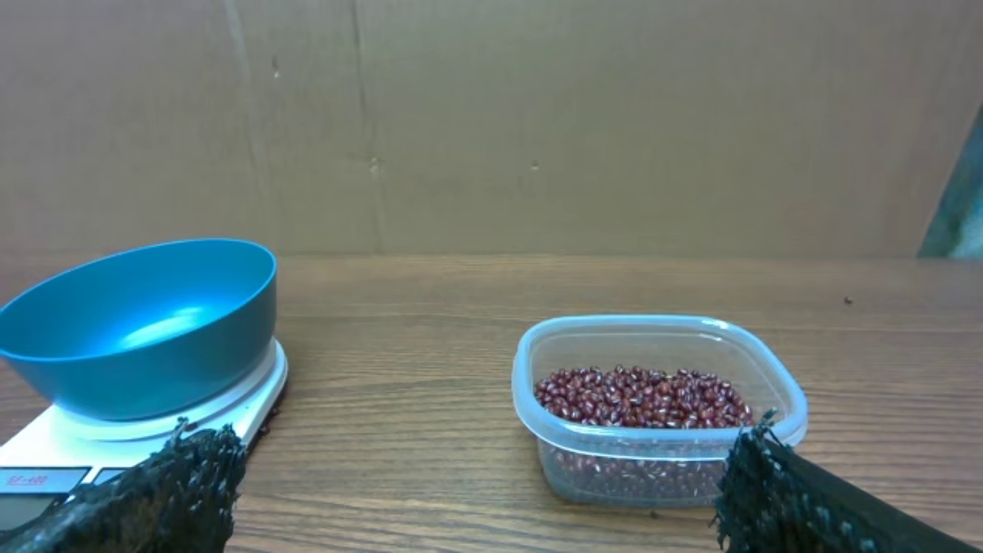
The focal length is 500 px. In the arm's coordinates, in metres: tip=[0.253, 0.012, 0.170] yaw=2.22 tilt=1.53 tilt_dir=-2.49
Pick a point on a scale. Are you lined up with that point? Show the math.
Scale: at (69, 450)
Where the gripper would land if lowered straight down: below the picture
Offset right in the picture ≈ -0.270 m
Offset up in the picture ≈ 0.159 m
Picture right, in the arm's axes = (cos(yaw), sin(yaw)) = (cos(2.22), sin(2.22)) = (-0.605, 0.797)
Picture up, in the arm's axes = (-sin(yaw), cos(yaw)) = (-0.797, -0.605)
Move = offset right × picture right + offset up × picture up = -0.270 × (-0.605, 0.797) + 0.159 × (-0.797, -0.605) = (0.037, -0.311) m
New position = tip + move = (0.253, 0.012) + (0.037, -0.311) = (0.290, -0.299) m
Distance to move = √(0.037² + (-0.311)²) = 0.313 m
Lined up (within 0.02 m)? 0.313 ≥ 0.02, so no
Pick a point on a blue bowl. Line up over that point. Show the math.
Blue bowl: at (125, 369)
Where the gripper would land if lowered straight down: below the picture
Offset right in the picture ≈ -0.207 m
Offset up in the picture ≈ 0.153 m
Picture right, in the arm's axes = (cos(yaw), sin(yaw)) = (cos(2.22), sin(2.22)) = (-0.605, 0.797)
Picture up, in the arm's axes = (-sin(yaw), cos(yaw)) = (-0.797, -0.605)
Move = offset right × picture right + offset up × picture up = -0.207 × (-0.605, 0.797) + 0.153 × (-0.797, -0.605) = (0.003, -0.258) m
New position = tip + move = (0.253, 0.012) + (0.003, -0.258) = (0.256, -0.246) m
Distance to move = √(0.003² + (-0.258)²) = 0.258 m
Lined up before the move (within 0.02 m)? 0.258 ≥ 0.02, so no
